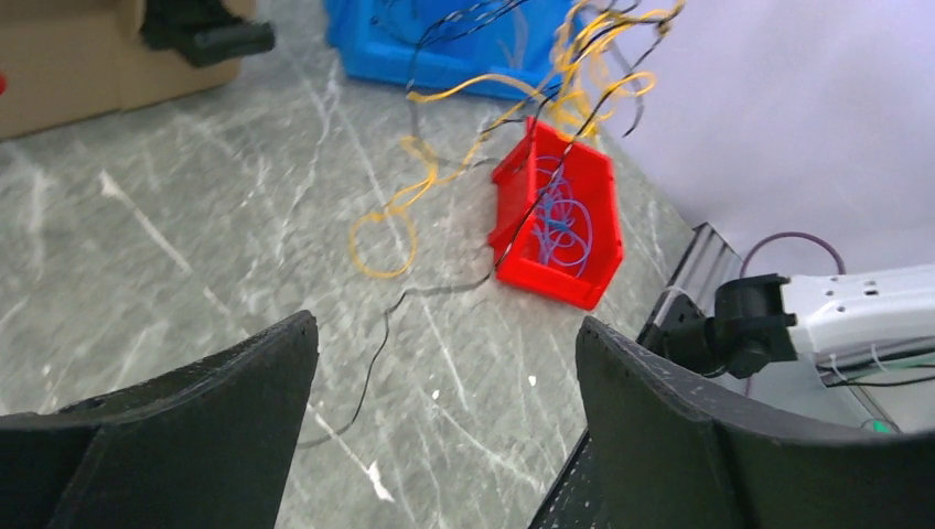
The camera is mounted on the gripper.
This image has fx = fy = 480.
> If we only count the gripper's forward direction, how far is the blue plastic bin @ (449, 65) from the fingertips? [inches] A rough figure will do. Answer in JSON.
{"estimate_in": 17}
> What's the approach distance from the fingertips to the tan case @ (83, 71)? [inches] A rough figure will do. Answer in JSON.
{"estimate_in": 9}
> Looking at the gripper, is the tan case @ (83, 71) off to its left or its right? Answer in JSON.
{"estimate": "left"}
